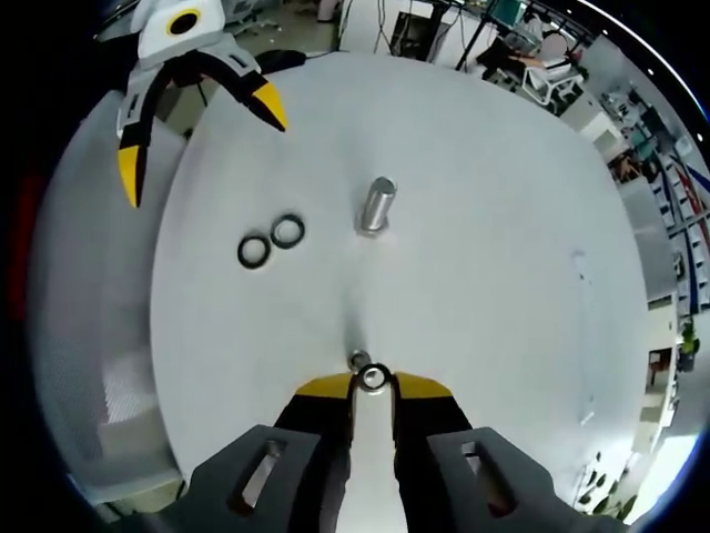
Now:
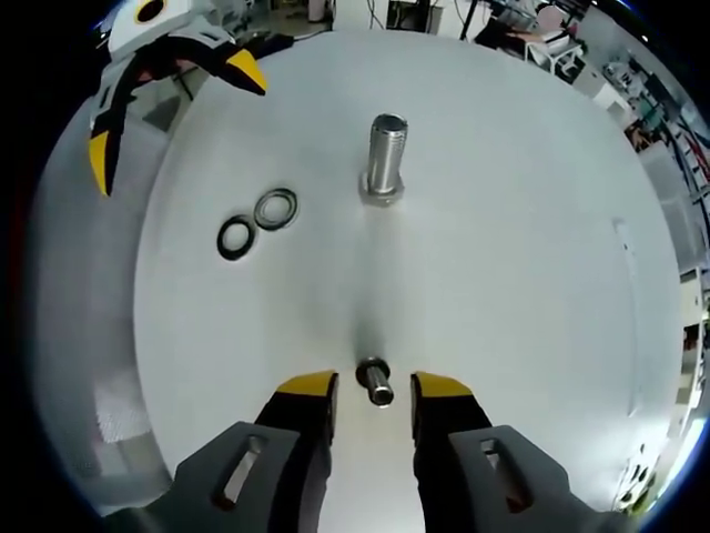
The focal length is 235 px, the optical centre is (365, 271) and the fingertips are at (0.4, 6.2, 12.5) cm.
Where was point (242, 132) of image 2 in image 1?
[258, 154]
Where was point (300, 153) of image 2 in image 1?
[309, 183]
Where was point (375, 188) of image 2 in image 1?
[367, 225]
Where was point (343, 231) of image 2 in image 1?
[340, 256]
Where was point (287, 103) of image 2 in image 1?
[300, 131]
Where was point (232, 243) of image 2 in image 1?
[250, 255]
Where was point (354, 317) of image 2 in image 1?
[346, 325]
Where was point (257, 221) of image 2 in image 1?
[273, 239]
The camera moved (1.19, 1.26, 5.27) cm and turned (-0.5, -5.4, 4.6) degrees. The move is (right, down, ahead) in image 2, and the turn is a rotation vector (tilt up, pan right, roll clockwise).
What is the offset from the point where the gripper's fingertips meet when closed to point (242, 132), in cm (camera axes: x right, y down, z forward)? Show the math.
Same point in image 1: (258, 154)
Lens distortion: too large to triangulate
Depth by eye ~ 18.4 cm
Right of the camera ~ -12.4 cm
Down from the camera ~ -14.0 cm
Offset = (right, down, depth) - fingertips = (-12.4, -14.0, 18.4) - (0.4, 6.2, 12.5) = (-12.8, -20.2, 5.9) cm
Between the fingers? no
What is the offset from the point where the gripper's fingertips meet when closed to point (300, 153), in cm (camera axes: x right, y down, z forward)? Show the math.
Same point in image 1: (309, 183)
Lens distortion: too large to triangulate
Depth by eye ~ 17.6 cm
Right of the camera ~ -5.5 cm
Down from the camera ~ -9.9 cm
Offset = (right, down, depth) - fingertips = (-5.5, -9.9, 17.6) - (0.4, 6.2, 12.5) = (-5.9, -16.1, 5.1) cm
Between the fingers? no
